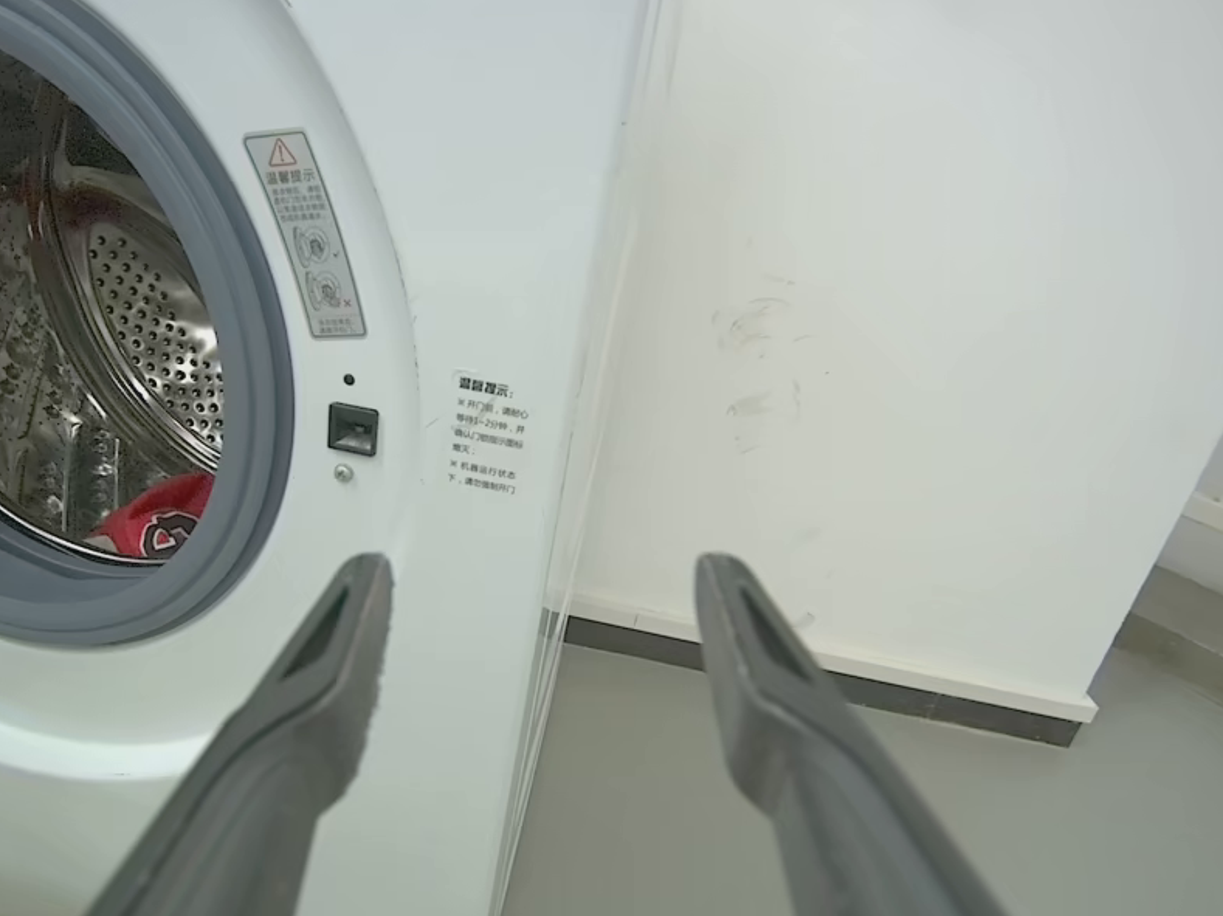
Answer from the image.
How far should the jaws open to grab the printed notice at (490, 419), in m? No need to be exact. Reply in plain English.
To grasp the printed notice at (490, 419), the gripper must open about 0.03 m.

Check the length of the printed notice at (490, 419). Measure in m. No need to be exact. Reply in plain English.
The true length of the printed notice at (490, 419), not its pixel size, is 0.05 m.

